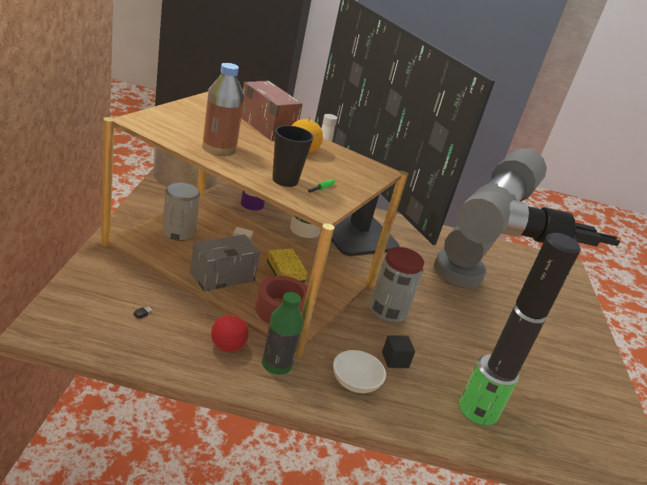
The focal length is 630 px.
**Question:** Quick one: depth of the bowl located at x=359, y=371? In feet, please. Reply in plain English.
**Answer:** By my estimate, the bowl located at x=359, y=371 is 3.8 feet from the camera.

**Question:** Could you estimate how far the point at x=537, y=269 is from the camera? In feet, please. Reply in plain English.
**Answer:** Seen from the camera, the point at x=537, y=269 lies at a depth of 3.2 feet.

**Question:** Along the viewing direction, how far away is the sponge located at x=286, y=263? In feet, please. Reply in plain English.
**Answer:** The depth of the sponge located at x=286, y=263 is 4.4 feet.

**Question:** The point at x=84, y=438 and the can located at x=514, y=344: which is further from the camera? Reply in plain English.
**Answer:** Comparing the point at x=84, y=438 with the can located at x=514, y=344, the object at greater depth is the point at x=84, y=438.

